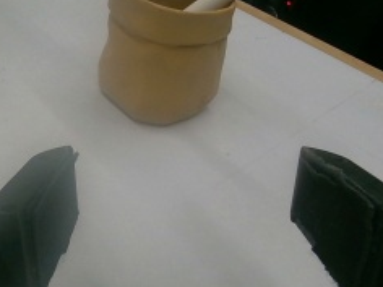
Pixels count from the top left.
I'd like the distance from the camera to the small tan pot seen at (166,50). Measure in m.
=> Approximately 0.201 m.
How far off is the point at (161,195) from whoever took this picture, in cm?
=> Around 19.0 cm.
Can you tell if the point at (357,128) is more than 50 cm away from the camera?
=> No.
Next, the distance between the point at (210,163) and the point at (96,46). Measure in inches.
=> 6.1 in or so.
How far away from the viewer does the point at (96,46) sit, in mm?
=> Roughly 301 mm.
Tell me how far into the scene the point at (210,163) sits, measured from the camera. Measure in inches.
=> 8.7 in, roughly.
